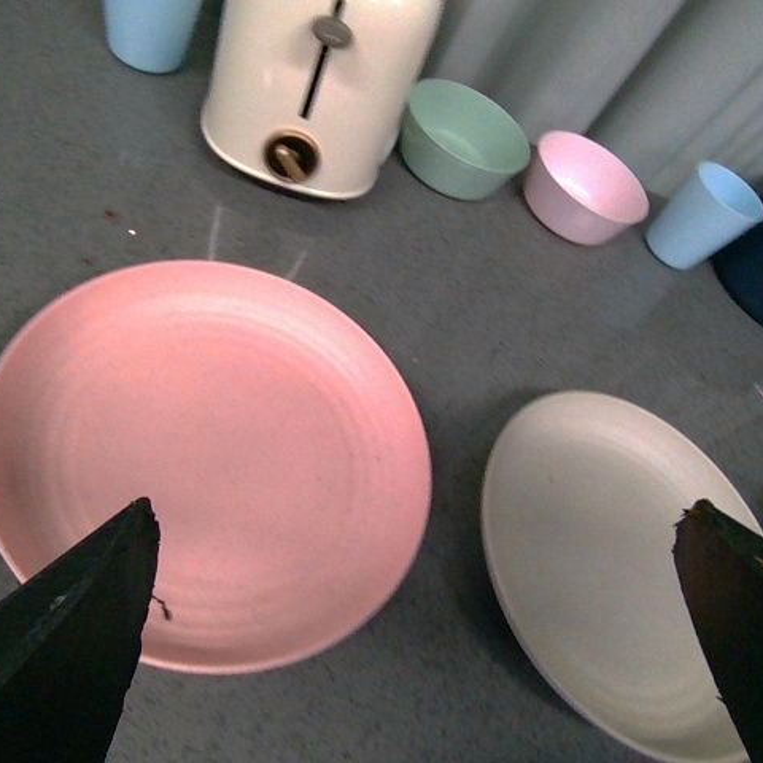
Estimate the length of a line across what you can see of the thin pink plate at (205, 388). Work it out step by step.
True size ≈ 22.2 cm
Edges: (15, 336), (396, 587)
Apparent size = √((396 − 15)² + (587 − 336)²) = 456 px
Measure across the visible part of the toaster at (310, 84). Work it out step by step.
True size ≈ 12.8 cm
Edges: (215, 65), (405, 103)
Apparent size = √((405 − 215)² + (103 − 65)²) = 194 px
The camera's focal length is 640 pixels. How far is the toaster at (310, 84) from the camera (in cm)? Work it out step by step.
Depth = focal length × true size / apparent size = 640 × 12.8 / 194 = 42.2 cm
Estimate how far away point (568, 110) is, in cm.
62.1
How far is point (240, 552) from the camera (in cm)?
31.5
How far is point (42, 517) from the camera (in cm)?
28.7
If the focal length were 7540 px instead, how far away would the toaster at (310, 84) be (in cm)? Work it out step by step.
Depth = focal length × true size / apparent size = 7540 × 12.8 / 194 = 497.5 cm
